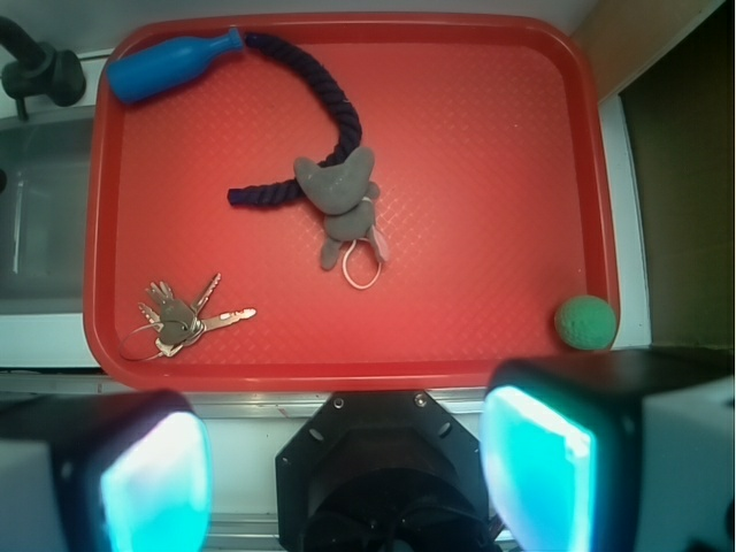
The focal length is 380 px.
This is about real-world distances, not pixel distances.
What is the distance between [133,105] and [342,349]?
0.889 feet

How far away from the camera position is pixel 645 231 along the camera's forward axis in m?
0.308

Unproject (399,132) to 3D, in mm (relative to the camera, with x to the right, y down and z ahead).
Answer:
(41, -123, 312)

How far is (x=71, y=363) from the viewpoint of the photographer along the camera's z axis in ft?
0.988

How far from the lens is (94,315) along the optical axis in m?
0.283

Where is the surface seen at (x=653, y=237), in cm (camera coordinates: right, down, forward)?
(25.6, -3.7, 30.2)

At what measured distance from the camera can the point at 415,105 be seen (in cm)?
31.4

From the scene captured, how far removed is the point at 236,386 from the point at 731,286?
0.364 metres

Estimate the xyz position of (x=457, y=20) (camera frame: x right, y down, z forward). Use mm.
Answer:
(92, -223, 310)

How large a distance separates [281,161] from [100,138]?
150mm

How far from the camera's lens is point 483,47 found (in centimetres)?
32.2

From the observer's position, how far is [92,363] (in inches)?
11.81

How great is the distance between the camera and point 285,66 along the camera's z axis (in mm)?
315

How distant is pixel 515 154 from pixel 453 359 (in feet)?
0.583

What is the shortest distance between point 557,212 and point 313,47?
0.819ft

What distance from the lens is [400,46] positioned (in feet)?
1.050

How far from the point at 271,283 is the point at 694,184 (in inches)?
13.09

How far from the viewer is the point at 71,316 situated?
1.004ft
